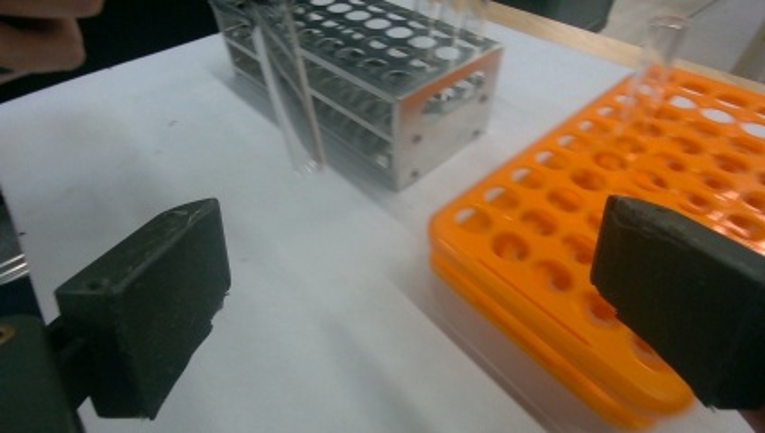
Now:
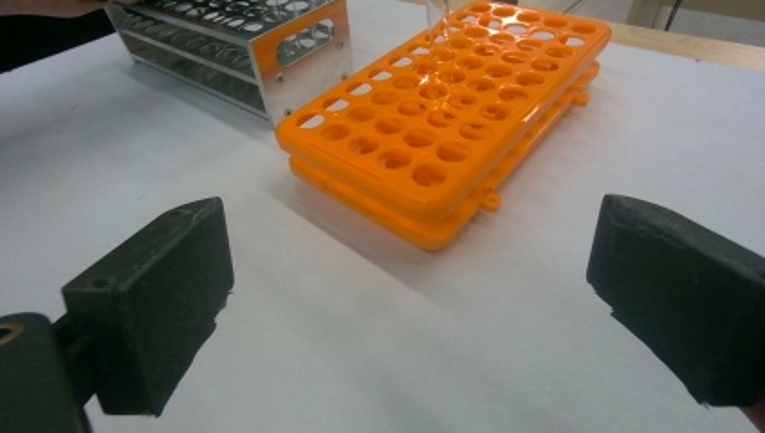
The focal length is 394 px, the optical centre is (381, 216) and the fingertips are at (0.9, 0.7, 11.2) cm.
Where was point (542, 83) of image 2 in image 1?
out of view
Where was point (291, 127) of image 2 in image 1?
[447, 222]
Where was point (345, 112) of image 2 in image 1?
[507, 208]
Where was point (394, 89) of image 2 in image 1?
[573, 186]
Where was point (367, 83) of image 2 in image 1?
[531, 168]
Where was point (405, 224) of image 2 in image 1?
[598, 394]
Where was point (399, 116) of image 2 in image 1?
[590, 234]
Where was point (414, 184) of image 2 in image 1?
[637, 363]
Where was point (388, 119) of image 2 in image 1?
[575, 235]
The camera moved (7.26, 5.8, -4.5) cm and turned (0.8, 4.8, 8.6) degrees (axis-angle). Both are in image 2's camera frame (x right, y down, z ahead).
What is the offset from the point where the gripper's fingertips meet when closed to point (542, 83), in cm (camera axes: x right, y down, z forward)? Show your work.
Match in image 1: out of view, so can't triangulate
Depth ≈ 24.8 cm
Right of the camera = (x − centre x) × depth ÷ focal length = (542 − 381) × 24.8 ÷ 394 = 10.1 cm
Down from the camera = (y − centre y) × depth ÷ focal length = (83 − 216) × 24.8 ÷ 394 = -8.4 cm
From the fingertips = (right, down, depth) − fingertips = (10.1, -8.4, 24.8) − (0.9, 0.7, 11.2) = (9.2, -9.1, 13.6) cm
Between the fingers? no
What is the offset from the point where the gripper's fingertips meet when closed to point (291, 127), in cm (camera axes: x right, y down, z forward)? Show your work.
Match in image 1: (447, 222)
Lens distortion: small
Without the rotation = (447, 222) rotated by (-0.8, -4.8, -8.6) degrees = (414, 220)
Disparity in x = 414 − 291 = 123 px
Pixels from centre = 414 − 381 = 33 px
Depth = (focal length × move right − pixels from centre × move ahead) ÷ disparity = (394 × 7.26 − 33 × (-4.5)) ÷ 123 = (2860.44 − (-148.5)) ÷ 123 = 3008.94 ÷ 123 = 24.5 cm
Right of the camera = (x − centre x) × depth ÷ focal length = (291 − 381) × 24.5 ÷ 394 = -5.6 cm
Down from the camera = (y − centre y) × depth ÷ focal length = (127 − 216) × 24.5 ÷ 394 = -5.5 cm
From the fingertips = (right, down, depth) − fingertips = (-5.6, -5.5, 24.5) − (0.9, 0.7, 11.2) = (-6.5, -6.2, 13.3) cm
Between the fingers? no
